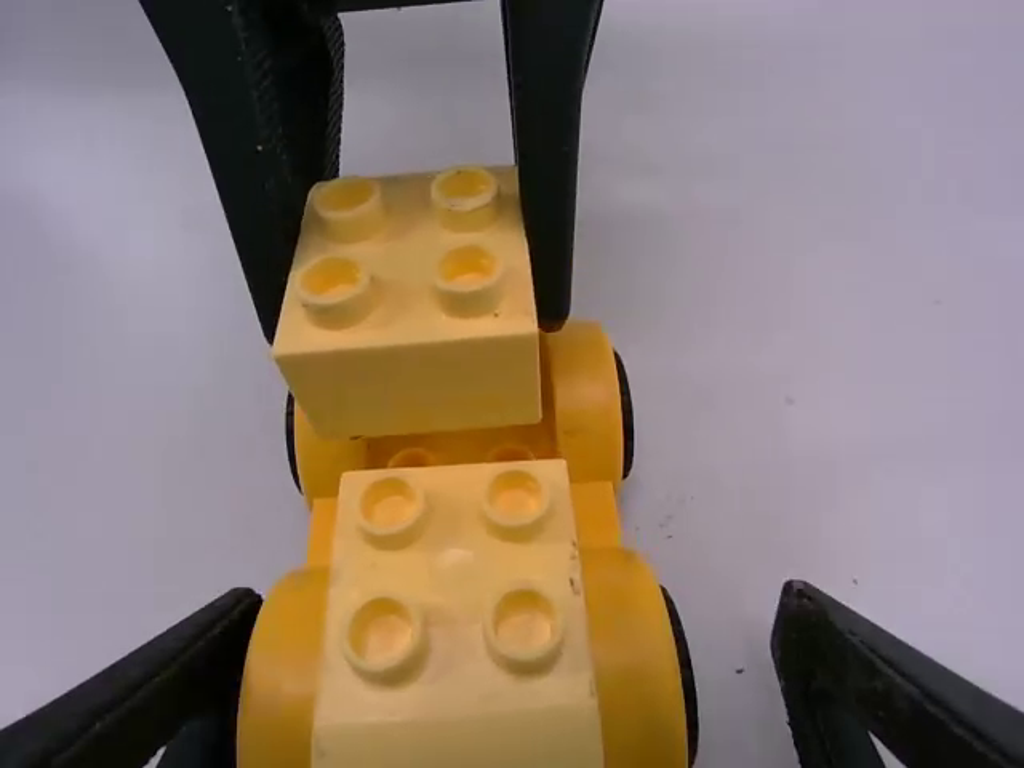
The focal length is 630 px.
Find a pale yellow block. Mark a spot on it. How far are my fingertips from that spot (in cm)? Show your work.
Where the fingertips would meet: at (518, 621), depth ≈ 9.5 cm
Pale yellow block: at (456, 640), depth ≈ 7.4 cm
Ahead = object depth - fingertip depth = 7.4 - 9.5 = -2.1 cm
Right of the fingertips ≈ -0.7 cm
Down from the fingertips ≈ -0.5 cm
Total distance = sqrt(ahead^2 + right^2 + down^2) = sqrt((-2.1)^2 + (-0.7)^2 + (-0.5)^2) = 2.3 cm
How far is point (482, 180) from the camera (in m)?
0.088
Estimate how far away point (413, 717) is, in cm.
7.0
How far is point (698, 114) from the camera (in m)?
0.223
